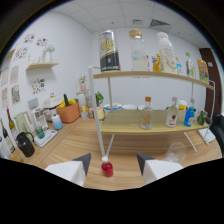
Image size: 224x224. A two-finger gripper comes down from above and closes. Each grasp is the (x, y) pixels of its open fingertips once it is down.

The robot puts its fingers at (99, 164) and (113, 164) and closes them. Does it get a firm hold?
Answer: Yes

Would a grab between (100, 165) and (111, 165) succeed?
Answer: Yes

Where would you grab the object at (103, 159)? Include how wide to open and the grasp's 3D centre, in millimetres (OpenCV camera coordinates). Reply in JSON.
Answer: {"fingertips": [[100, 165], [112, 163]], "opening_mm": 38, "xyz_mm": [-18, 164, 242]}

